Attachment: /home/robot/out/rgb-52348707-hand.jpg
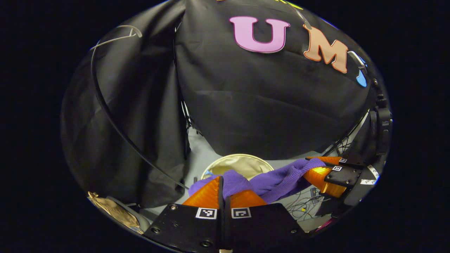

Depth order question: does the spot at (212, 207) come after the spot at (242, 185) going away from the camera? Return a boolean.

false

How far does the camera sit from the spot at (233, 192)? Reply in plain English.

The depth is 93 millimetres.

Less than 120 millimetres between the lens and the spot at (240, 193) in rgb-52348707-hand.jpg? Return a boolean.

true

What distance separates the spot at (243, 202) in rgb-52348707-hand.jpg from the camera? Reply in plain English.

It's 77 millimetres away.

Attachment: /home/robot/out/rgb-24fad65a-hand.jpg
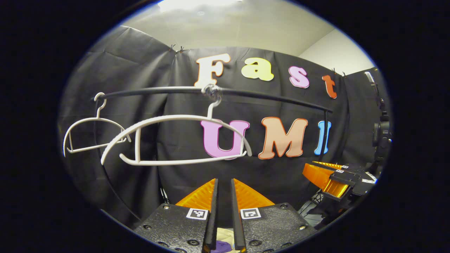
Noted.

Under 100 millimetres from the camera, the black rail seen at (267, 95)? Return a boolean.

false

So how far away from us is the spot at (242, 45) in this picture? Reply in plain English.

Approximately 765 millimetres.

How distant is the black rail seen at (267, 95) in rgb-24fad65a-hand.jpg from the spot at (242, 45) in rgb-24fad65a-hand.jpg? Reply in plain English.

~944 millimetres

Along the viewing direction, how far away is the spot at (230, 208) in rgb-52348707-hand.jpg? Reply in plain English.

Estimated at 64 millimetres.

